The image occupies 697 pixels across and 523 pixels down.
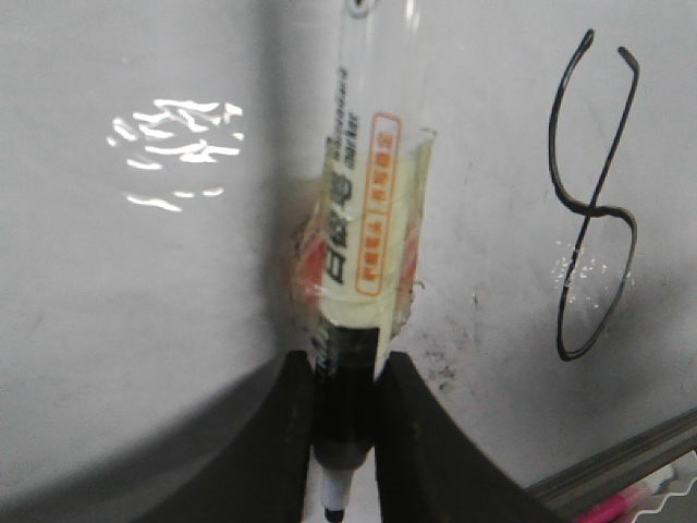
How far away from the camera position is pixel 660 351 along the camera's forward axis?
232mm

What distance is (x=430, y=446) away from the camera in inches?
3.09

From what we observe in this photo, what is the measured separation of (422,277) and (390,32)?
7.0cm

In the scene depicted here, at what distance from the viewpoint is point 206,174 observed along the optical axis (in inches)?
4.25

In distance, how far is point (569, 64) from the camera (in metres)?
0.155

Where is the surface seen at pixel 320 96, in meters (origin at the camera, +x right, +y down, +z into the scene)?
(-0.006, -0.031, 0.116)

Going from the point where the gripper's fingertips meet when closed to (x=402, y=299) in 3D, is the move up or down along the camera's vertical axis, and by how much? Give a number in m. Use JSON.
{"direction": "up", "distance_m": 0.020}

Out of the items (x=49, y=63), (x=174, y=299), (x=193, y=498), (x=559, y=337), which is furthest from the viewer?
(x=559, y=337)

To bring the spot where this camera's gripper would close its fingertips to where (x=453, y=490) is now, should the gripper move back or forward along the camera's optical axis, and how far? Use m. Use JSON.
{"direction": "back", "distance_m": 0.048}

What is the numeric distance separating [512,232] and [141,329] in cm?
10.7

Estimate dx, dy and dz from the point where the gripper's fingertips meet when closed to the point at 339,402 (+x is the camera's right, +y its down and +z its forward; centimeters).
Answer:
(-0.2, -0.1, -0.9)

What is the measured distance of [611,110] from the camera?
17.1 centimetres

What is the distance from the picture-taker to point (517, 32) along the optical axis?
0.142 metres

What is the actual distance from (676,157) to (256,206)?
16.4cm

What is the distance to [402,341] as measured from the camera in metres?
0.149

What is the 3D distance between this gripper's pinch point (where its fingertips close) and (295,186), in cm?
4.6

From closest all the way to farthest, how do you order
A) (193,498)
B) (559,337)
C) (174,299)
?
(193,498)
(174,299)
(559,337)

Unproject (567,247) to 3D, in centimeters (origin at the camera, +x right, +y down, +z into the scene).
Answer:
(7.2, 0.3, 17.8)

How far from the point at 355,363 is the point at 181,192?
0.048 meters

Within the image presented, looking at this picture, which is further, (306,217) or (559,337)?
(559,337)

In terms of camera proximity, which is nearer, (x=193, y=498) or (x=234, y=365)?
(x=193, y=498)

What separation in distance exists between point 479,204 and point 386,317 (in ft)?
0.194

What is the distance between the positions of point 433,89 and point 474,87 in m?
0.013

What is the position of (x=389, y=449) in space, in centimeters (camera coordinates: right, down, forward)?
(0.7, 3.6, 9.2)

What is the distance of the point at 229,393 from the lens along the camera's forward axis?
0.124 m

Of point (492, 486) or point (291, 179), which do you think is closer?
point (492, 486)

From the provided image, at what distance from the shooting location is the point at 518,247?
0.541 feet
